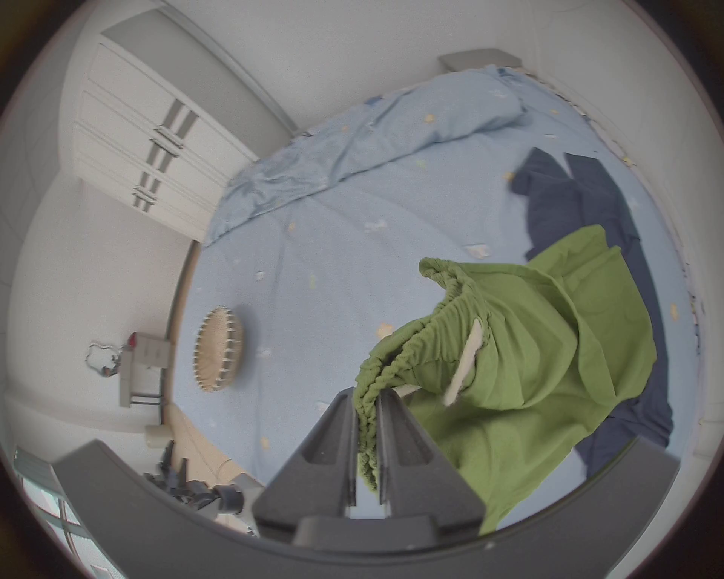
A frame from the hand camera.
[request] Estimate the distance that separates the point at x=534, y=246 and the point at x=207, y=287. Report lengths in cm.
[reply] around 119.4 centimeters
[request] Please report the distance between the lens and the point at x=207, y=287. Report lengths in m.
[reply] around 0.809 meters
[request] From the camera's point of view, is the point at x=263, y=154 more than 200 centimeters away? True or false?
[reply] false
